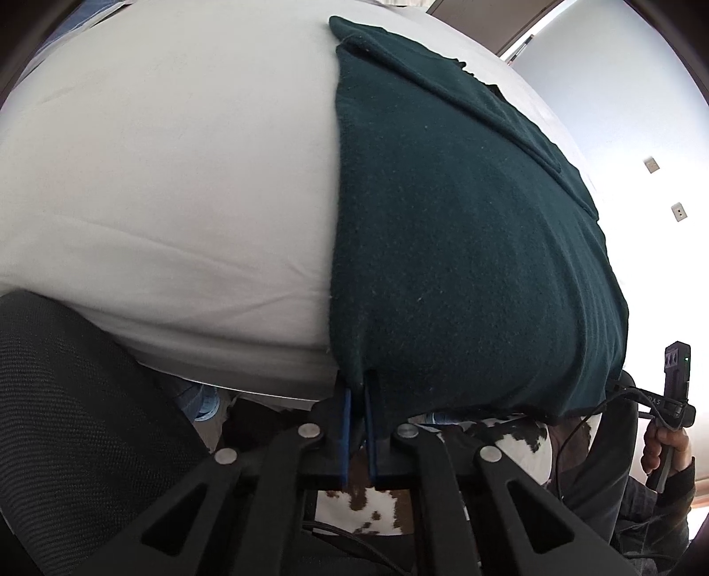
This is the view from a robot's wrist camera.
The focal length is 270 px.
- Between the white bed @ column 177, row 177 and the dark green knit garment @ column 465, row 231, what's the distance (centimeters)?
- 15.1 cm
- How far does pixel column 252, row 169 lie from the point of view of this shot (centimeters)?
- 11.1 cm
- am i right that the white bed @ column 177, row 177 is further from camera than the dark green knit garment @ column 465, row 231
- No
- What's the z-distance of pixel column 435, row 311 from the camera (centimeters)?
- 12.1 cm
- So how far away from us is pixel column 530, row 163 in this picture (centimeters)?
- 24.2 cm
